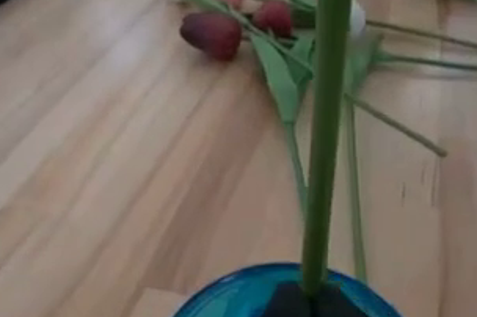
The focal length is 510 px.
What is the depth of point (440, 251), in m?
0.265
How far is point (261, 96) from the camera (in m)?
0.364
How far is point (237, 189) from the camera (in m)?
0.294
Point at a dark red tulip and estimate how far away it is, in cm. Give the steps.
Pixel: (211, 30)
Edges: (181, 26), (240, 41)
Size in pixels = sqrt((240 - 181)^2 + (41 - 26)^2) = 61 px
True size: about 4.6 cm
Depth = focal length * true size / size in pixels = 510 * 4.6 / 61 = 38.5 cm
